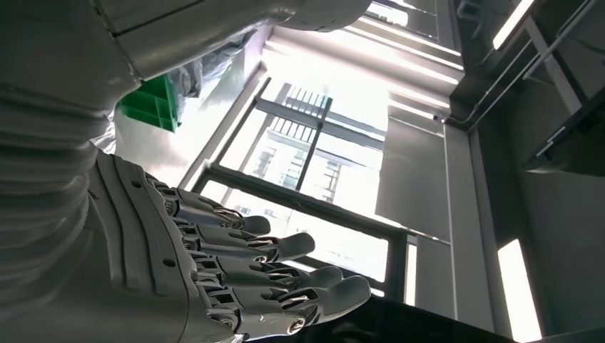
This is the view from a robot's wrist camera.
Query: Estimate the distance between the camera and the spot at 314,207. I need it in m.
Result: 2.73 m
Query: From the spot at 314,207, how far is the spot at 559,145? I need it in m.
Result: 1.97 m
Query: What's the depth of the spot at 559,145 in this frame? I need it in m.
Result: 0.90 m
